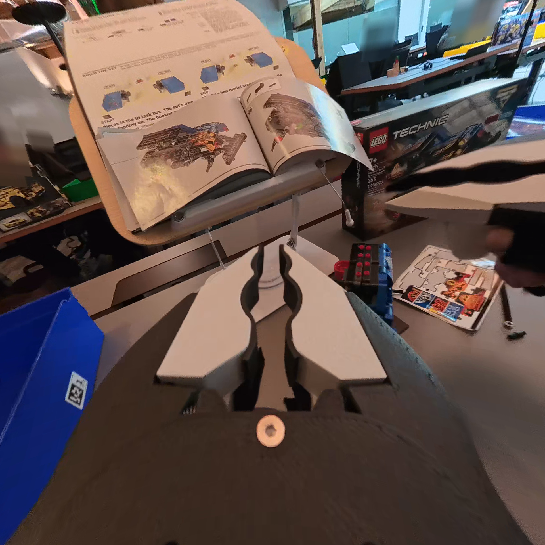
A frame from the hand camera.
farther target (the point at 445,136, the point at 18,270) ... The point at 18,270
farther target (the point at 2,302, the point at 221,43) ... The point at 2,302
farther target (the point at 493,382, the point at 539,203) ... The point at 493,382
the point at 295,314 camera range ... 9 cm
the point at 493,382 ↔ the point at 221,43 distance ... 54 cm
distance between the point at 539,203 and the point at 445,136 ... 32 cm
